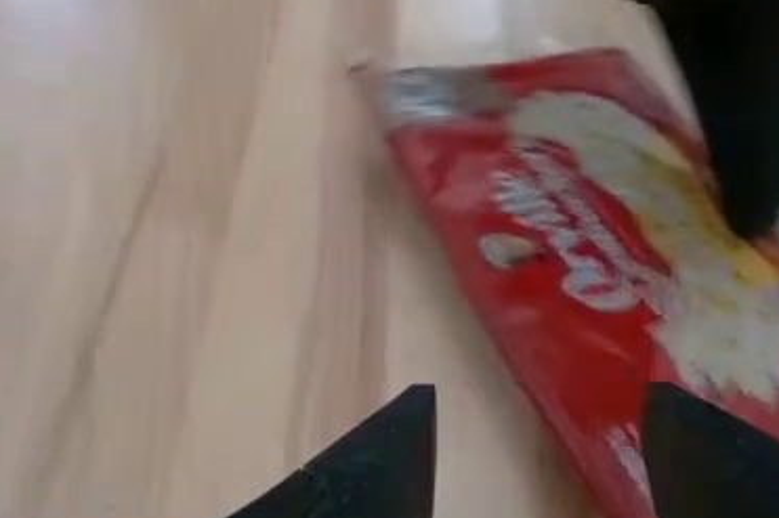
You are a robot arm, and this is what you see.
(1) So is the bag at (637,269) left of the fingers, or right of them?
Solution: Right.
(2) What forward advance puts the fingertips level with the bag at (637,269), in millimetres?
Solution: 74 millimetres.
